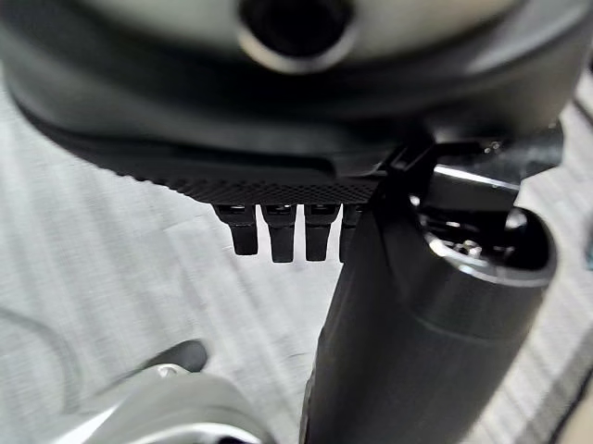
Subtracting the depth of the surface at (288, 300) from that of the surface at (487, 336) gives -23 inches.
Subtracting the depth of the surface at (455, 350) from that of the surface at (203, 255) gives 21 inches.
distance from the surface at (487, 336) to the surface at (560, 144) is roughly 2 inches
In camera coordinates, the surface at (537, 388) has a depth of 29 inches.
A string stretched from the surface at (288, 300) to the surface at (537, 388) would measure 28 inches.
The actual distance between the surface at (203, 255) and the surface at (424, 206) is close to 24 inches.
